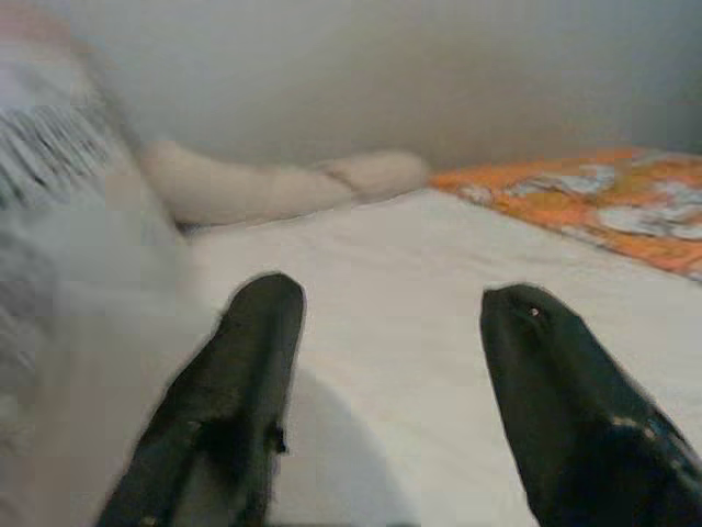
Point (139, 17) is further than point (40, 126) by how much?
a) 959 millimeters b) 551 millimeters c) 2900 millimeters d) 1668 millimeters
b)
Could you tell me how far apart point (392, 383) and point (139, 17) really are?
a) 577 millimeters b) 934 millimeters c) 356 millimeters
b)
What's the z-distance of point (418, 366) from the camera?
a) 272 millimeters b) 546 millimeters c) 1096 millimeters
b)
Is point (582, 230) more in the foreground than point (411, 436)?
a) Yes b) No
b)
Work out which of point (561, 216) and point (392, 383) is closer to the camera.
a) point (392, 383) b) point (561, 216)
a)
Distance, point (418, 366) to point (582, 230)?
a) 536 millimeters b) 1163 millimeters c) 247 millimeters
a)
